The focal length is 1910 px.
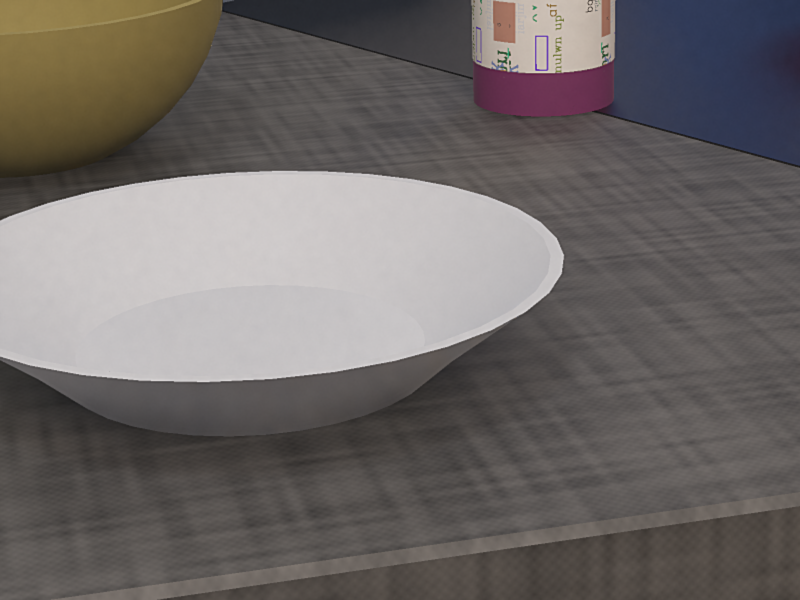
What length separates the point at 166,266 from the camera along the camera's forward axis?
484mm

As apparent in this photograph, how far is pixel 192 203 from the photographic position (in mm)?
497

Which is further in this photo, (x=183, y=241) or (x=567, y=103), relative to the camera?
(x=567, y=103)

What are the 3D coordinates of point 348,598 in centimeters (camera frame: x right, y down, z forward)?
(-1.0, 5.5, 35.3)

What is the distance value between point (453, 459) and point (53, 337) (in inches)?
4.27

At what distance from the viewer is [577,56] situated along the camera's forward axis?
641 mm

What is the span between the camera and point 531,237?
1.481 ft

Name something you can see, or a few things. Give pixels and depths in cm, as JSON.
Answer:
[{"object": "plate", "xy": [261, 295], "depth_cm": 47.6}]

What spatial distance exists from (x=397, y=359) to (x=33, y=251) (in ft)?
0.423

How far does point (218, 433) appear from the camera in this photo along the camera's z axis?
0.404m

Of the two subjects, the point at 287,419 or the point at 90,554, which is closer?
the point at 90,554

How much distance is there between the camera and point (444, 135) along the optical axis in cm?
62.9

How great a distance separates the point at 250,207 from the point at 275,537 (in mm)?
154

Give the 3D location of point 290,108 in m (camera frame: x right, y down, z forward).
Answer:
(-0.038, -0.067, 0.668)

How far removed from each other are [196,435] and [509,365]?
77 millimetres

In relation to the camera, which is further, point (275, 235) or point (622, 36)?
point (622, 36)

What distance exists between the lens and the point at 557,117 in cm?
64.7

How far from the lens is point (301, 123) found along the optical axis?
0.649m
